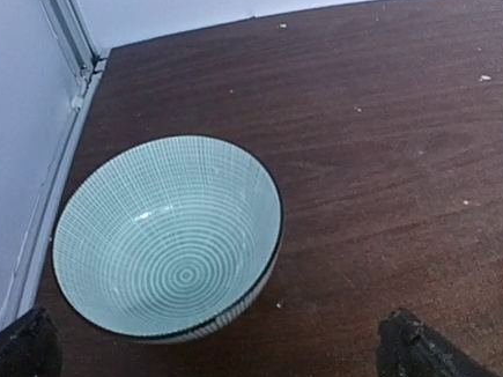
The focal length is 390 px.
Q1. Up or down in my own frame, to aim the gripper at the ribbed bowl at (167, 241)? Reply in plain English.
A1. It's down.

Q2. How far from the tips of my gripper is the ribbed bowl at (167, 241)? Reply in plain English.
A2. Around 4.5 in, I'd say.

